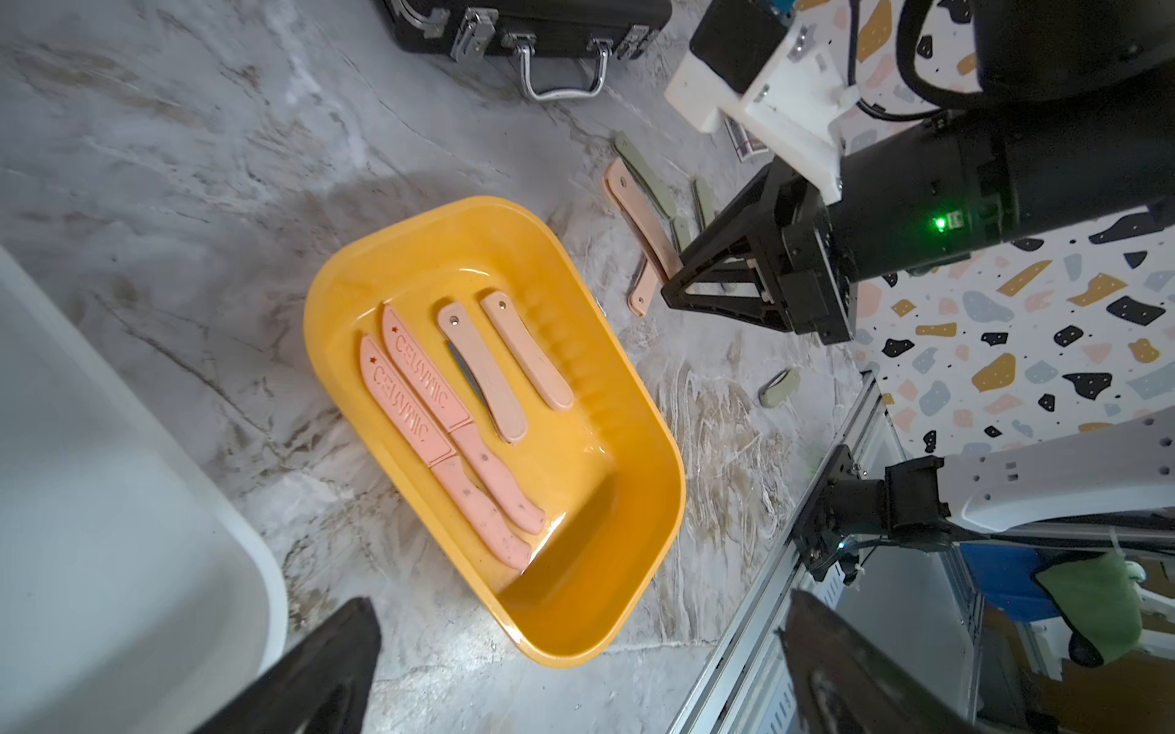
camera proximity the black briefcase located at (569, 29) vs the salmon-pink knife located at (410, 358): salmon-pink knife
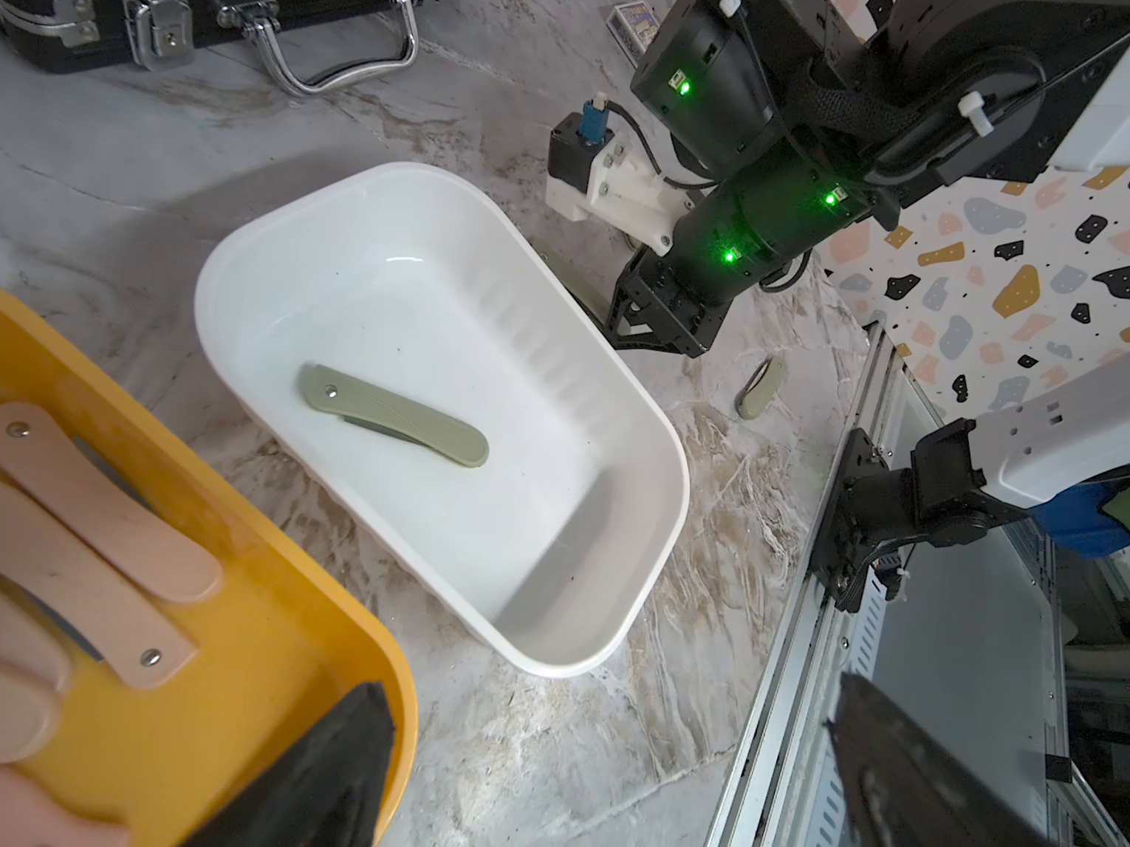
camera proximity the stray green knife located at (381, 411) vs the yellow tub located at (150, 759): yellow tub
